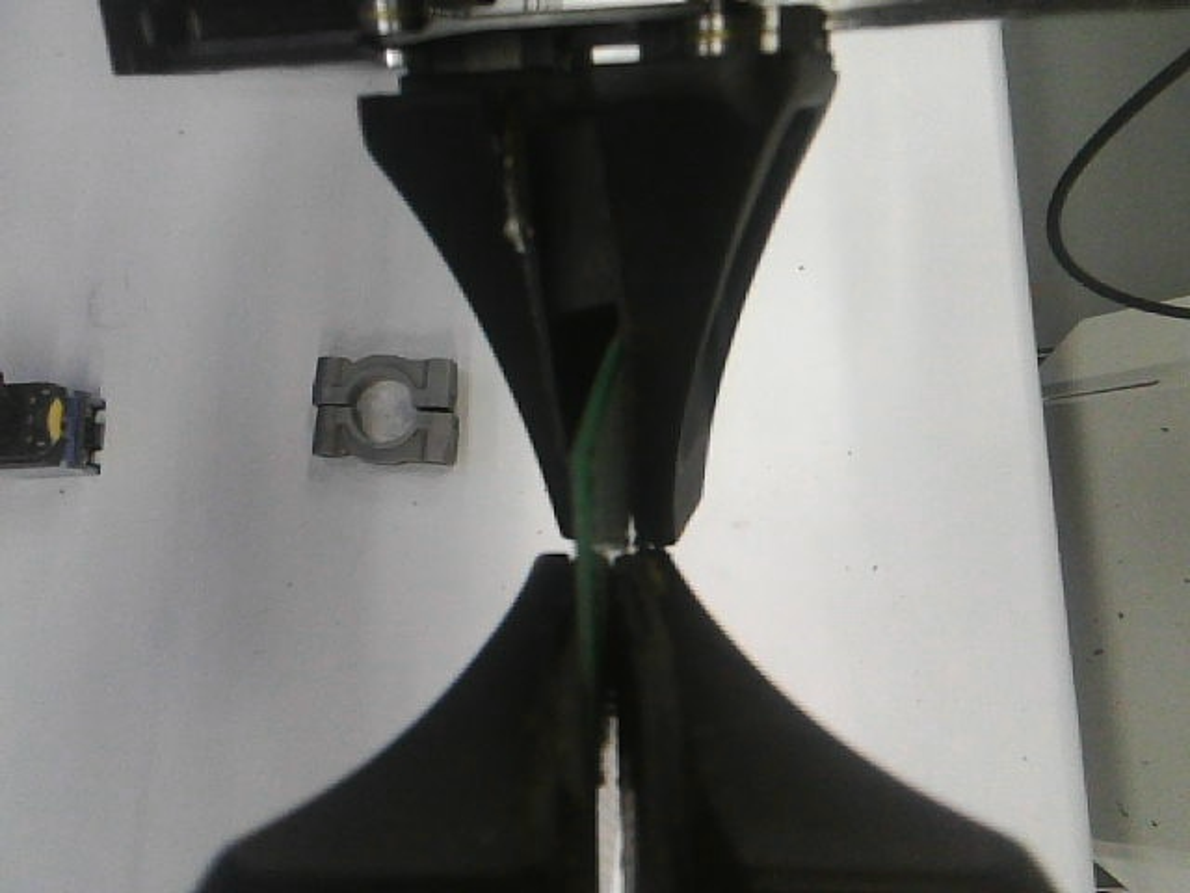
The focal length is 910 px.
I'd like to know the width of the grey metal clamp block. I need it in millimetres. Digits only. 49
